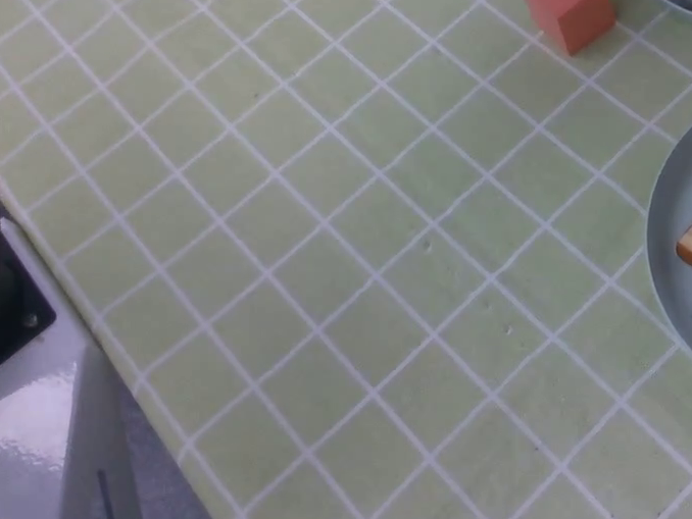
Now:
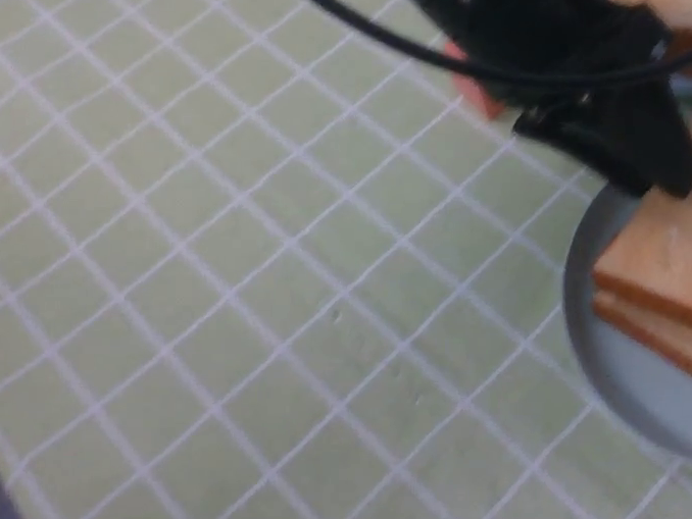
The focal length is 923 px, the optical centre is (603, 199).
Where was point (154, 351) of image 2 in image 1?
[257, 273]
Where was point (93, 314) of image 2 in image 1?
[195, 238]
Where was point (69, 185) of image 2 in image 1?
[167, 110]
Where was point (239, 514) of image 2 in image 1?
[339, 435]
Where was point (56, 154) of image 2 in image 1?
[152, 79]
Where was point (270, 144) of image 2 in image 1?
[359, 74]
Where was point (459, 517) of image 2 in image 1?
[549, 448]
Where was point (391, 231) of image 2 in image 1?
[476, 166]
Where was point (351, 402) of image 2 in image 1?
[444, 330]
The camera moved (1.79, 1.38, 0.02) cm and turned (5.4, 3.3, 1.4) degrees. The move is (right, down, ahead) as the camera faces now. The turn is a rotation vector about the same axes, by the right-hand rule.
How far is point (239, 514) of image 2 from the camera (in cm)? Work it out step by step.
In image 1: (339, 435)
Lens distortion: small
With the camera's turn undone = (339, 435) rotated by (-5.4, -3.3, -1.4) degrees = (279, 543)
Disparity in x = 279 - 239 = 40 px
Pixels from centre = 279 - 603 = -324 px
Depth = (focal length · move right - pixels from centre · move ahead) / disparity = (923 · 1.79 - (-324) · 0.02) / 40 = (1652.17 - (-6.48)) / 40 = 1658.65 / 40 = 41.5 cm
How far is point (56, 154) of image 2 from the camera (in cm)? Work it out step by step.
In image 1: (152, 79)
Lens distortion: small
With the camera's turn undone = (152, 79) rotated by (-5.4, -3.3, -1.4) degrees = (86, 176)
Disparity in x = 86 - 56 = 30 px
Pixels from centre = 86 - 603 = -517 px
Depth = (focal length · move right - pixels from centre · move ahead) / disparity = (923 · 1.79 - (-517) · 0.02) / 30 = (1652.17 - (-10.34)) / 30 = 1662.51 / 30 = 55.4 cm
